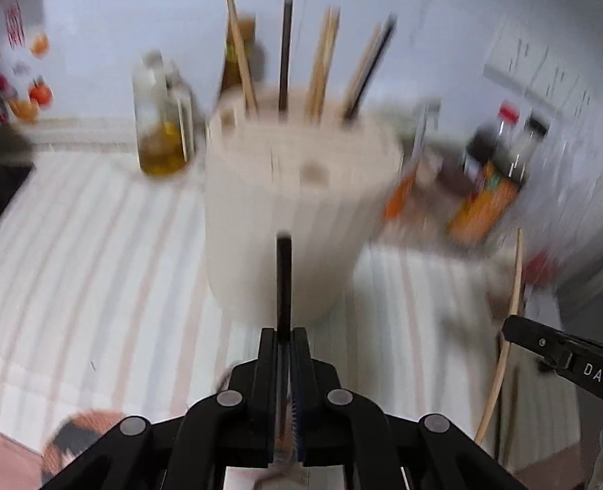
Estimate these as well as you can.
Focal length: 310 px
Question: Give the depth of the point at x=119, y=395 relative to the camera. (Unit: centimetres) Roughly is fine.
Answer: That's 25 cm.

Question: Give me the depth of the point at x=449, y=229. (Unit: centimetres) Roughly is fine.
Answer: The depth is 43 cm.

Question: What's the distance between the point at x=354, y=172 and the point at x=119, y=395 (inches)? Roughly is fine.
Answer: approx 12 in

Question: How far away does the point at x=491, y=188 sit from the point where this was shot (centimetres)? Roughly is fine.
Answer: I'd say 36 cm.

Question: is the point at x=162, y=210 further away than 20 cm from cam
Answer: Yes

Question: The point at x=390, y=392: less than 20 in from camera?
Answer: Yes

